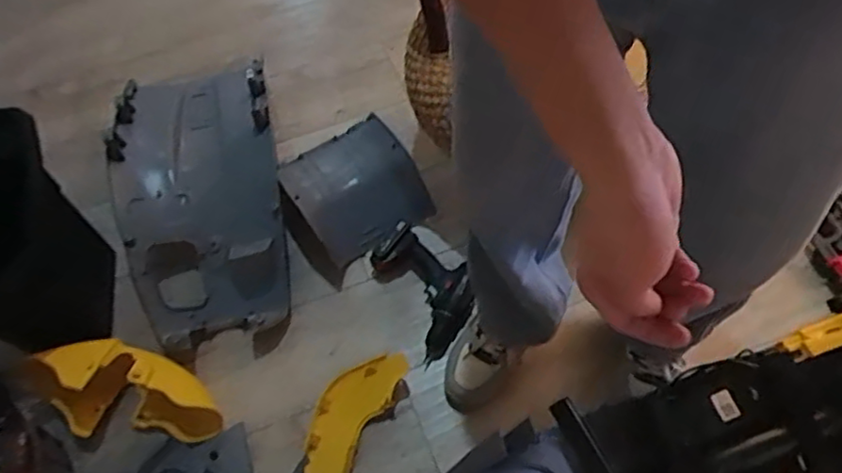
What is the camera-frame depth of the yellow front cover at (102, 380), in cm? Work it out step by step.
Edge pixels: (30, 383), (209, 392)
Real span across the view ≈ 30.2 cm
Apparent span = √((209 - 30)² + (392 - 383)²) = 179 px
Focal length ≈ 640 px
Distance from the camera = focal length · real span / apparent span = 640 · 30.2 / 179 = 108.0 cm
